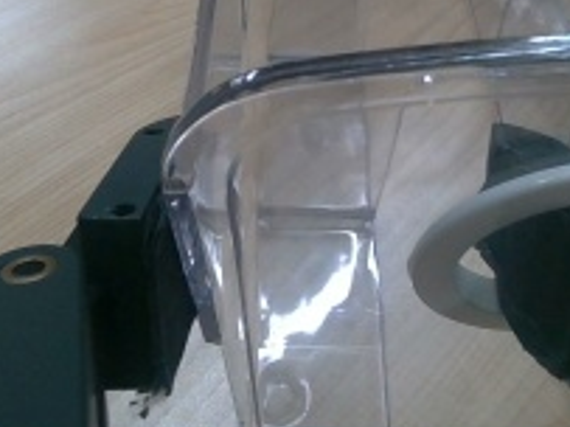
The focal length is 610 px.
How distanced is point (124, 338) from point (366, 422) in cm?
11.6

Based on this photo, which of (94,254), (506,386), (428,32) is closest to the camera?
(94,254)

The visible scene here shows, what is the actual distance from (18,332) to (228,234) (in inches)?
1.24

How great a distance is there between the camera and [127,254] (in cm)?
7.9

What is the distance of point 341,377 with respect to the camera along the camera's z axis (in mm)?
188

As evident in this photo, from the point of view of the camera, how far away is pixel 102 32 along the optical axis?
275 millimetres

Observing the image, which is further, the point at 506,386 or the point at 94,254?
the point at 506,386

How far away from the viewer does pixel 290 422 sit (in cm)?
18.1

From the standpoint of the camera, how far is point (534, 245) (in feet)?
0.29

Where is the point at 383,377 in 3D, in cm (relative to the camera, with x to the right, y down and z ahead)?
(3.0, 5.0, 18.8)

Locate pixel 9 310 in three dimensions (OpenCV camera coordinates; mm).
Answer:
(-31, 11, 71)

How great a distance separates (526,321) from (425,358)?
4.00 inches

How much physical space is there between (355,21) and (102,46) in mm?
116

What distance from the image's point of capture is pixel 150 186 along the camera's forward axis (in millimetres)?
85

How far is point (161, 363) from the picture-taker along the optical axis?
0.09 meters

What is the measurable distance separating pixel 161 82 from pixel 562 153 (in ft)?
0.67

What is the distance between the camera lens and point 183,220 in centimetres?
8.6

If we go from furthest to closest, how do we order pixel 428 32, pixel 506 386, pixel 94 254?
pixel 428 32 > pixel 506 386 > pixel 94 254

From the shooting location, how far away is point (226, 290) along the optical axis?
0.10m

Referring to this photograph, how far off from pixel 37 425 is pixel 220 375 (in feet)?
0.45

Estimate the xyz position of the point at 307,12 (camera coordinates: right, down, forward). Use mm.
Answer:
(11, -95, 282)
